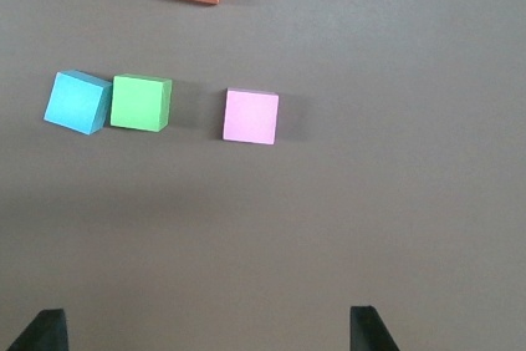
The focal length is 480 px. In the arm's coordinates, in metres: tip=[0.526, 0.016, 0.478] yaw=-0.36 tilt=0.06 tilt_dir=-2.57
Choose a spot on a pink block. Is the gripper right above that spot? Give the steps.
Pink block: pixel (251, 111)
Going straight down, the gripper lands at: (241, 131)
Error right in the image ~ 0.013 m
Error up in the image ~ 0.024 m
Image right, in the arm's axes = (cos(yaw), sin(yaw)) = (cos(-0.36), sin(-0.36)) = (0.936, -0.352)
Image up, in the arm's axes = (-sin(yaw), cos(yaw)) = (0.352, 0.936)
Move = error right * image right + error up * image up = 0.013 * (0.936, -0.352) + 0.024 * (0.352, 0.936) = (0.021, 0.018) m
New position = tip + move = (0.526, 0.016) + (0.021, 0.018) = (0.547, 0.034) m
Distance to move = sqrt(0.021**2 + 0.018**2) = 0.028 m
Lined up (within 0.02 m)? 0.028 >= 0.02, so no
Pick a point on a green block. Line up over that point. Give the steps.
Green block: pixel (141, 98)
Going straight down, the gripper lands at: (241, 131)
Error right in the image ~ -0.118 m
Error up in the image ~ 0.041 m
Image right, in the arm's axes = (cos(yaw), sin(yaw)) = (cos(-0.36), sin(-0.36)) = (0.936, -0.352)
Image up, in the arm's axes = (-sin(yaw), cos(yaw)) = (0.352, 0.936)
Move = error right * image right + error up * image up = -0.118 * (0.936, -0.352) + 0.041 * (0.352, 0.936) = (-0.096, 0.080) m
New position = tip + move = (0.526, 0.016) + (-0.096, 0.080) = (0.430, 0.096) m
Distance to move = sqrt((-0.096)**2 + 0.080**2) = 0.125 m
Lined up before moving (within 0.02 m)? 0.125 >= 0.02, so no
